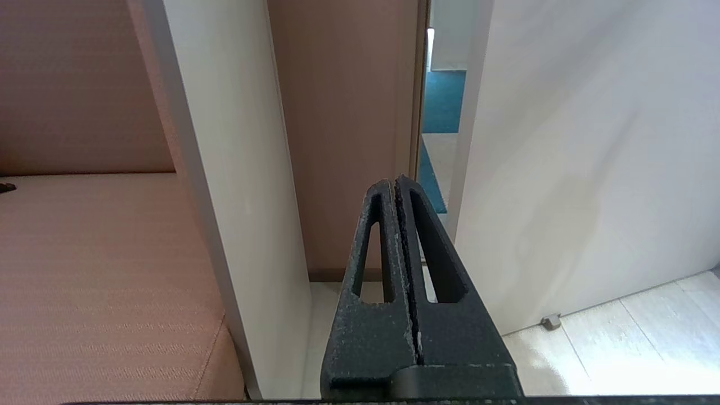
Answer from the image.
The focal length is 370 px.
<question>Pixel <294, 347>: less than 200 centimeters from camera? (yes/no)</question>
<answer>yes</answer>
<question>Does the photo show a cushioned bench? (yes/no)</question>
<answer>yes</answer>
